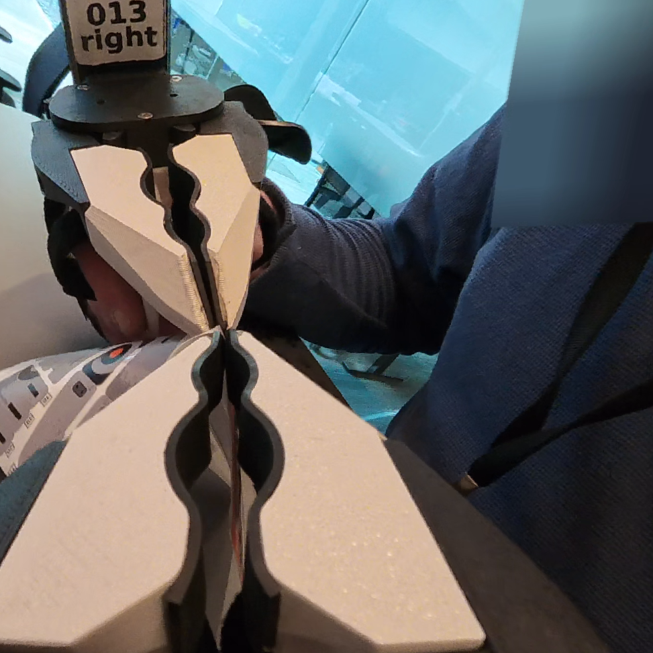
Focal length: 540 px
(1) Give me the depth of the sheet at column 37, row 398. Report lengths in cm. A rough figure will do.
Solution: Roughly 18 cm
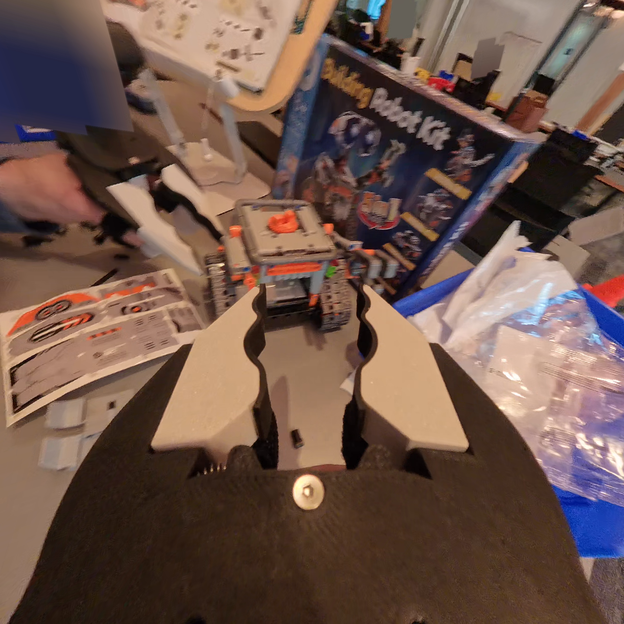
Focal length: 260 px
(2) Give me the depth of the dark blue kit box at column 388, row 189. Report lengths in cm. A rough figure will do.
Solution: Roughly 30 cm
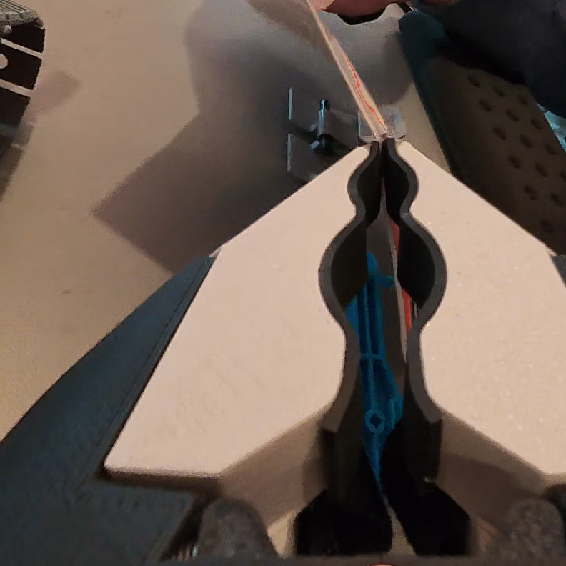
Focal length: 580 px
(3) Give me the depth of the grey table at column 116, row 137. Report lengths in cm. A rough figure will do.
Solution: Roughly 22 cm
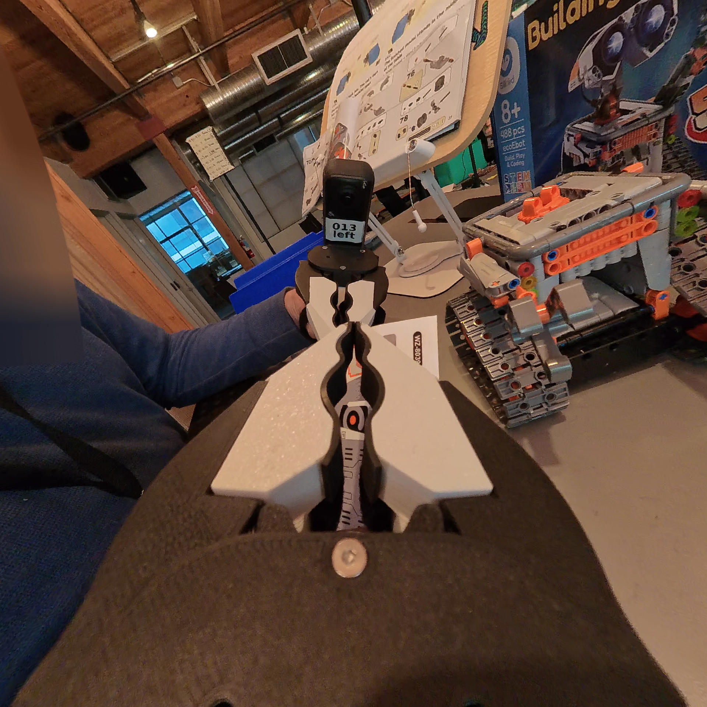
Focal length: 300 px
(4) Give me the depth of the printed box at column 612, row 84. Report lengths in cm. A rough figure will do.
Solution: Roughly 23 cm
